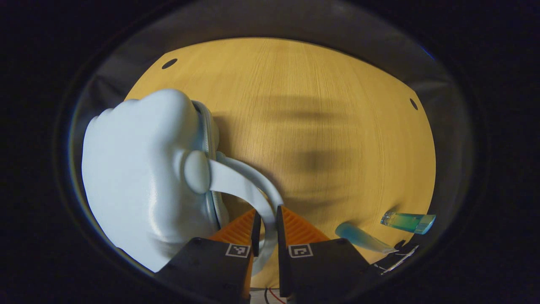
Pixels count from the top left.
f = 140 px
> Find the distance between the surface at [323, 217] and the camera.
approximately 17.0 cm
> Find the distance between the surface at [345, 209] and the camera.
approximately 17.2 cm
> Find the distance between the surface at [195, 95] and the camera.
approximately 19.7 cm
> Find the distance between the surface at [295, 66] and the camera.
approximately 21.2 cm
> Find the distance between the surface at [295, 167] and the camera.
approximately 18.0 cm
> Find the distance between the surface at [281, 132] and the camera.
approximately 18.7 cm
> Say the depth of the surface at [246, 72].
approximately 20.5 cm
